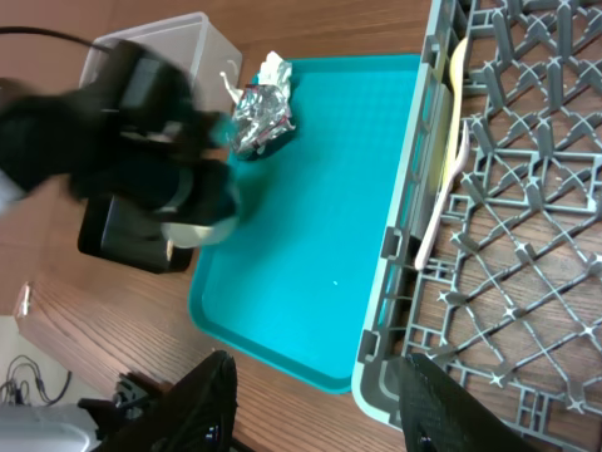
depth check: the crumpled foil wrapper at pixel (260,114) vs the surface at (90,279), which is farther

The surface at (90,279) is more distant.

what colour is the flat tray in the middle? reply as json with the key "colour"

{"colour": "teal"}

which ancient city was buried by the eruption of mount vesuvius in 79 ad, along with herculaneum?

pompeii

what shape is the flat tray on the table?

it's a rectangle with rounded corners.

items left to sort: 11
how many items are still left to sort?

there are 11 items left to sort.

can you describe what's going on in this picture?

a wooden table holds a flat tray with some crumpled foil at its far end, next to a grey plastic basket or crate with a lattice bottom. a blurry dark robot gripper reaches in from the left near some plastic bins. the dark fingers of the camera's own gripper show along the bottom edge.

